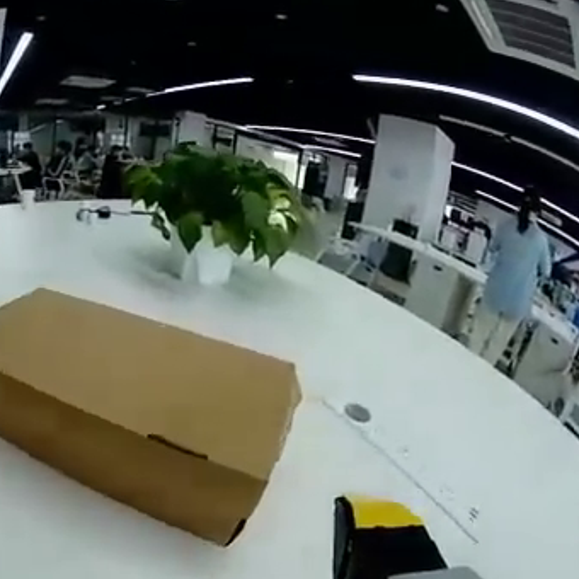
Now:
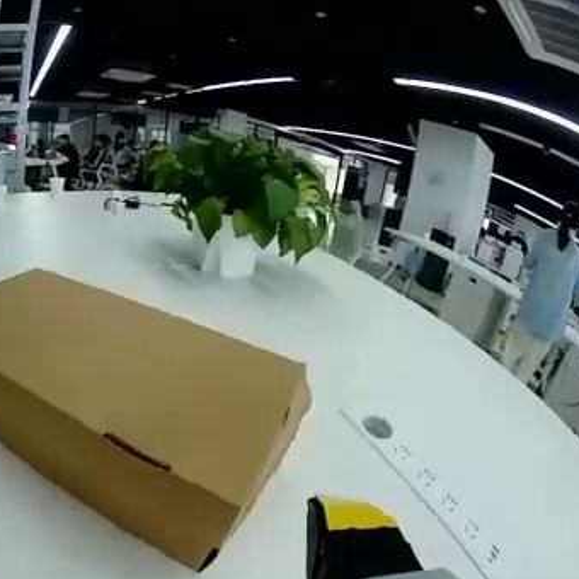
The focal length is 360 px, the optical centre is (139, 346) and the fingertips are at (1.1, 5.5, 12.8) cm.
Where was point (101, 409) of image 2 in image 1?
[134, 413]
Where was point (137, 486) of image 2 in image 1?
[166, 477]
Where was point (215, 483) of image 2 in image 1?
[243, 464]
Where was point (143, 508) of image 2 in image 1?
[172, 496]
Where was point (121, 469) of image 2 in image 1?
[152, 463]
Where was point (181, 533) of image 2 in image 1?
[208, 513]
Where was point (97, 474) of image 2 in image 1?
[126, 471]
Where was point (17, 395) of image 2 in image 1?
[55, 409]
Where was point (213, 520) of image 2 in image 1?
[242, 497]
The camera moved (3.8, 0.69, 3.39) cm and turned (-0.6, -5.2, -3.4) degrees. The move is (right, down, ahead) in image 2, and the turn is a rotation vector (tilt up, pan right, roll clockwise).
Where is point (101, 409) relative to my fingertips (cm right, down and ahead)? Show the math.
In image 1: (134, 413)
Lens distortion: small
With the camera's turn undone = (134, 413) rotated by (0.6, 5.2, 3.4) degrees = (163, 410)
Disparity in x = 163 - 101 = 62 px
Pixels from centre = 163 - 139 = 24 px
Depth = (focal length · move right - pixels from centre · move ahead) / disparity = (360 · 3.8 - 24 · 3.39) / 62 = (1368 - 81.36) / 62 = 1286.64 / 62 = 20.8 cm
Right of the camera = (x - centre x) · depth / focal length = (101 - 139) · 20.8 / 360 = -2.2 cm
Down from the camera = (y - centre y) · depth / focal length = (409 - 346) · 20.8 / 360 = 3.6 cm
From the fingertips = (right, down, depth) - fingertips = (-2.2, 3.6, 20.8) - (1.1, 5.5, 12.8) = (-3.3, -1.9, 8.0) cm
Is that point where the fingertips would close? no
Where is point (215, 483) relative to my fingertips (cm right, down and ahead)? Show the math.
In image 1: (243, 464)
Lens distortion: small
With the camera's turn undone = (243, 464) rotated by (0.6, 5.2, 3.4) degrees = (272, 470)
Disparity in x = 272 - 215 = 57 px
Pixels from centre = 272 - 139 = 133 px
Depth = (focal length · move right - pixels from centre · move ahead) / disparity = (360 · 3.8 - 133 · 3.39) / 57 = (1368 - 450.87) / 57 = 917.13 / 57 = 16.1 cm
Right of the camera ≈ 3.6 cm
Down from the camera ≈ 6.6 cm
From the fingertips = (right, down, depth) - fingertips = (3.6, 6.6, 16.1) - (1.1, 5.5, 12.8) = (2.5, 1.1, 3.3) cm
Is that point where the fingertips would close? no
